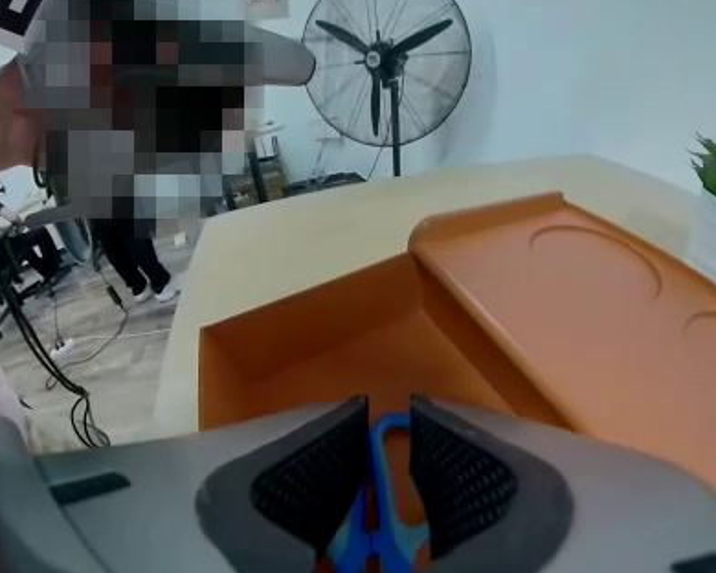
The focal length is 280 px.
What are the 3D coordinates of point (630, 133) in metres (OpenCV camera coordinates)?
(0.699, -0.389, 0.452)

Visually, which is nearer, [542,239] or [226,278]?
[542,239]

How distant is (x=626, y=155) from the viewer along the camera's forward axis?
487mm

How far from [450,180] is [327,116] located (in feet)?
3.276

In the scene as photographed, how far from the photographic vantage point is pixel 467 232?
0.159 metres

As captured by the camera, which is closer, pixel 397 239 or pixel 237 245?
pixel 397 239

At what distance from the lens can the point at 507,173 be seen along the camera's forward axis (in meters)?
0.454

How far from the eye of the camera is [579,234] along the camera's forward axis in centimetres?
14.8

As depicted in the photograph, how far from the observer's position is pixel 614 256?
12.8 centimetres

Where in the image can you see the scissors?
(382, 505)

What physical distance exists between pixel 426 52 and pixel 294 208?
38.25 inches

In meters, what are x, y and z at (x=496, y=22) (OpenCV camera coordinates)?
(0.474, -0.949, 0.669)

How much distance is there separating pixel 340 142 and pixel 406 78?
180.3 cm

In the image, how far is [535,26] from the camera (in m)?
0.552

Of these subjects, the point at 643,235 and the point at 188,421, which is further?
the point at 643,235

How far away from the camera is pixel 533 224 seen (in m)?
0.160

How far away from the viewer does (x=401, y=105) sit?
1059 mm
